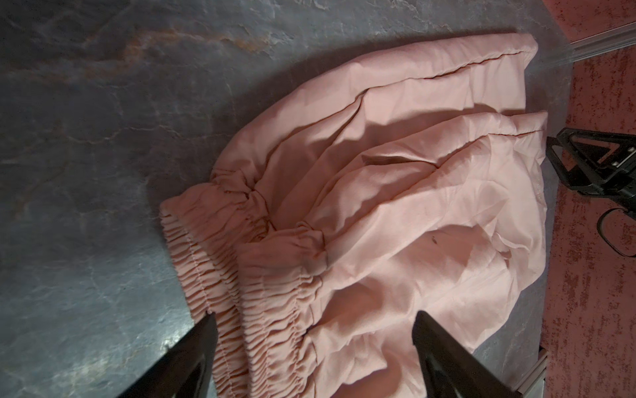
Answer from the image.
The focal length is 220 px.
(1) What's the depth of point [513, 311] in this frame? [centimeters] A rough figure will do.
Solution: 44 cm
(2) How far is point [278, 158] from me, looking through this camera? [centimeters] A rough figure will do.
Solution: 15 cm
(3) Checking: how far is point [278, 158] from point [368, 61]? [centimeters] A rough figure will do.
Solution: 10 cm
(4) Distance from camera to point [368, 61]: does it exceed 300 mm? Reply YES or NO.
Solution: NO
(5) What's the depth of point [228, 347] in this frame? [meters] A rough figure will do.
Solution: 0.11 m
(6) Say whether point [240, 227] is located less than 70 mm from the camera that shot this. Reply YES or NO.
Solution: NO
